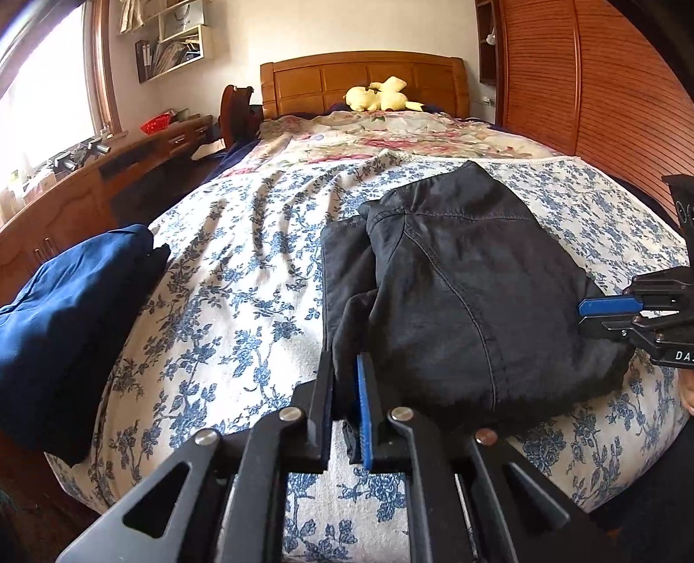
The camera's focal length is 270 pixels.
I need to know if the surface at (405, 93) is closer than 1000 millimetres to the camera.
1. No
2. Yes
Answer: 1
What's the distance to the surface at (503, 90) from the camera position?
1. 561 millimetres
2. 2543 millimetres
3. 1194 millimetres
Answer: 3
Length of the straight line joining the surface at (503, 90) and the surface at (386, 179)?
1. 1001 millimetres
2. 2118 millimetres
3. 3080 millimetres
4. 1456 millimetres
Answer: 4
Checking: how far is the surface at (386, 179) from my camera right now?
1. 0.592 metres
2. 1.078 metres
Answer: 1
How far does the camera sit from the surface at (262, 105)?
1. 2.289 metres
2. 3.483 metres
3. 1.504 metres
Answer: 3
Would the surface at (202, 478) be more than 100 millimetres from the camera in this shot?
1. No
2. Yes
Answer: 1
